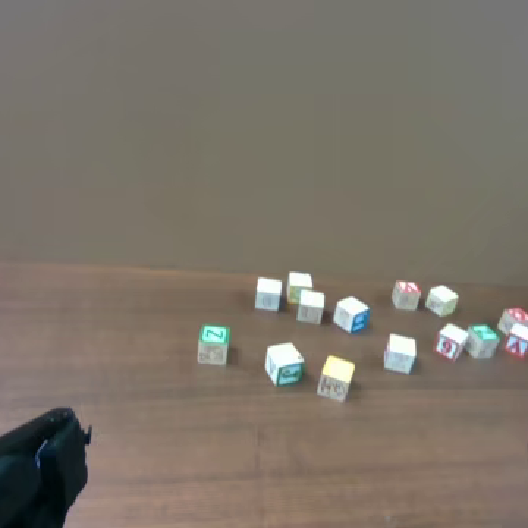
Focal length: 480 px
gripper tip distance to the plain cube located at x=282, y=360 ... 0.405m
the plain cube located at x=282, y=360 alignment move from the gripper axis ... left: 0.034m; down: 0.233m
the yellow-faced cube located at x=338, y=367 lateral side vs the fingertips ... right
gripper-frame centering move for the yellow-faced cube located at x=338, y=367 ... right: 0.024m; down: 0.241m
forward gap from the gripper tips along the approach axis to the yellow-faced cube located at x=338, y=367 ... 0.327m
